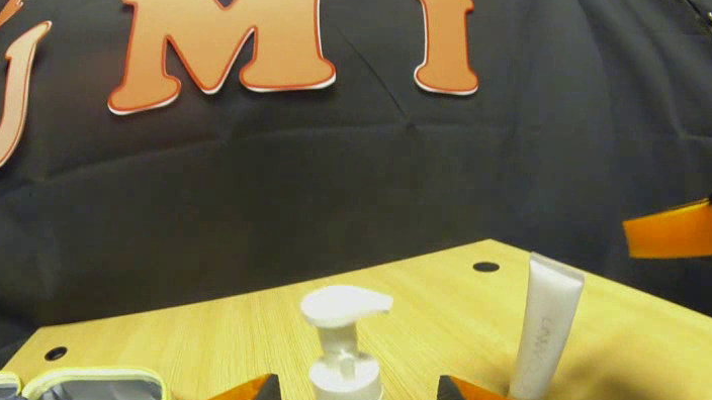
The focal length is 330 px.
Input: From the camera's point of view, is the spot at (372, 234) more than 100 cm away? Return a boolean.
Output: False
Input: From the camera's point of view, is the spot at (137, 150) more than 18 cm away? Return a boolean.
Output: True
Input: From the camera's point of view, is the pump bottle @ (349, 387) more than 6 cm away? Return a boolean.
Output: True
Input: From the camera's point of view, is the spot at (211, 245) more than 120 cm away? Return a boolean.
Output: False
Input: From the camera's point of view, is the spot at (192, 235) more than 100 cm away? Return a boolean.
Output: False
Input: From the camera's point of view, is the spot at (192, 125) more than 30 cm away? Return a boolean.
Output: True
